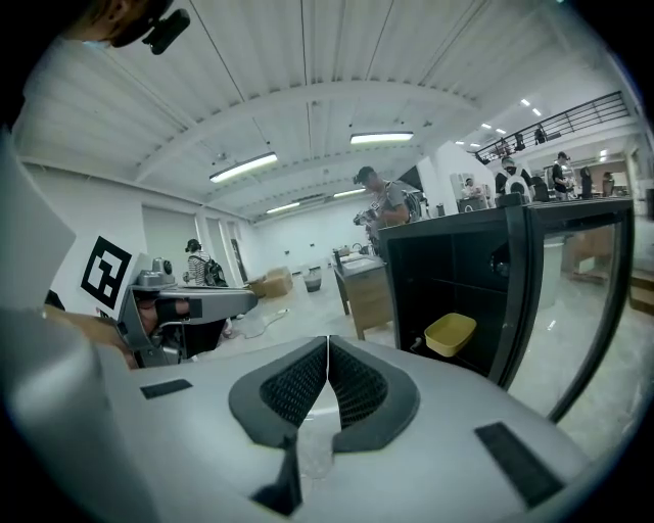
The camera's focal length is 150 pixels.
Which lies at the greater depth: the spot at pixel <239, 328> or the container at <450, 334>? the spot at pixel <239, 328>
Less than 6 m between the lens and the spot at pixel <261, 197>? yes
What is the depth value of the spot at pixel <255, 229>? 4.86 m
